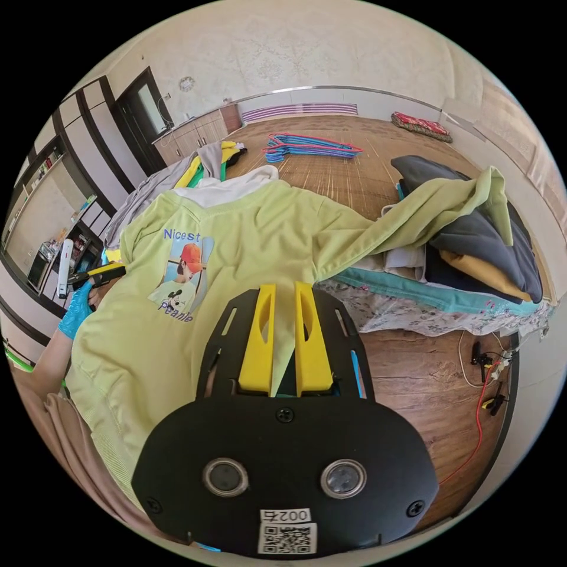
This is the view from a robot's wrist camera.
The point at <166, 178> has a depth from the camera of 58.3 cm.
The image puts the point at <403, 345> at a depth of 67.7 cm.
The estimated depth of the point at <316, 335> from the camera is 7.8 cm.
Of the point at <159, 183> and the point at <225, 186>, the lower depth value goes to the point at <225, 186>.
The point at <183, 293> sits 30.2 cm from the camera.
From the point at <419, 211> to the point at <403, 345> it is 76.8 cm.
